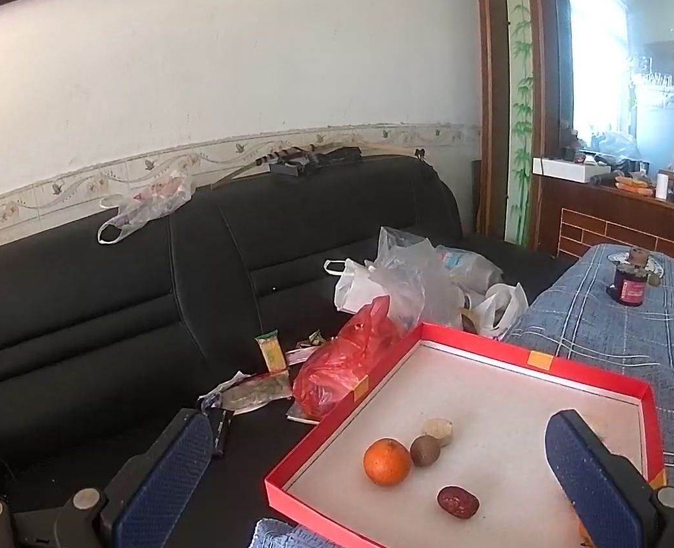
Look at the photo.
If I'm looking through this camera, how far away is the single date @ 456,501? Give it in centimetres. 21.9 cm
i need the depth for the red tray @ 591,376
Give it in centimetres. 33.4 cm
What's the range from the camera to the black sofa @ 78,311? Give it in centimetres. 81.2 cm
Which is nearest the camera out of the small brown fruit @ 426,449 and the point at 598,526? The point at 598,526
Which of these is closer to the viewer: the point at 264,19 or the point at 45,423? The point at 45,423
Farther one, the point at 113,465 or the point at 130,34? The point at 130,34
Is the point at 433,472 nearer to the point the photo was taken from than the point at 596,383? Yep
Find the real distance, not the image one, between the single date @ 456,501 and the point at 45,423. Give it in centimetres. 93.5 cm
